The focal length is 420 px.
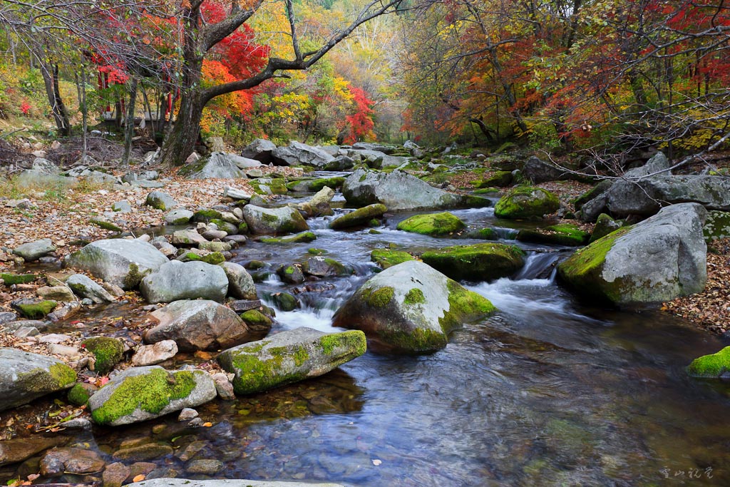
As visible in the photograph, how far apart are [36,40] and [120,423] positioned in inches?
195

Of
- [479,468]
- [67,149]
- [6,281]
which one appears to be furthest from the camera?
[67,149]

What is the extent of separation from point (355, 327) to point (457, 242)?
4693mm

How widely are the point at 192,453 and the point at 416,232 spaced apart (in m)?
7.95

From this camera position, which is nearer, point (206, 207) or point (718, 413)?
point (718, 413)

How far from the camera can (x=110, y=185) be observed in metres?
12.3

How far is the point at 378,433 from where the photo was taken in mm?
3752

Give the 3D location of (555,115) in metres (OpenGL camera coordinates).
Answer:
(4.55, 3.04, -9.98)

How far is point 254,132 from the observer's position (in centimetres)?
2709

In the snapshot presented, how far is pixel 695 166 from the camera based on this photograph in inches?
439

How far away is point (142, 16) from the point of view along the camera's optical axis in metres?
6.07

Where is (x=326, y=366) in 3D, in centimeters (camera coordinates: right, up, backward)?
(-42, -133, -452)

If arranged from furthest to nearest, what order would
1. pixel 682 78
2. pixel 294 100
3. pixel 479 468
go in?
pixel 294 100
pixel 682 78
pixel 479 468

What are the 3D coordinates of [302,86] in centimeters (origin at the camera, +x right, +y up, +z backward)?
(-472, 1186, -3162)

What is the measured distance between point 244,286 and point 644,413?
532cm

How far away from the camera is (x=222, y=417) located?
3.81m

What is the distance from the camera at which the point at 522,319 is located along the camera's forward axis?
625 cm

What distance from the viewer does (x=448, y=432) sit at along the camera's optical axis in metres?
3.80

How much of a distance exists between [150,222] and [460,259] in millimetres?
7495

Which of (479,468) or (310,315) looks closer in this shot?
(479,468)

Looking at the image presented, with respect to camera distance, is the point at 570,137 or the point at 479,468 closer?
the point at 479,468

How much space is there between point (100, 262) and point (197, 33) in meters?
10.3

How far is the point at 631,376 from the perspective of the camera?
4633 millimetres
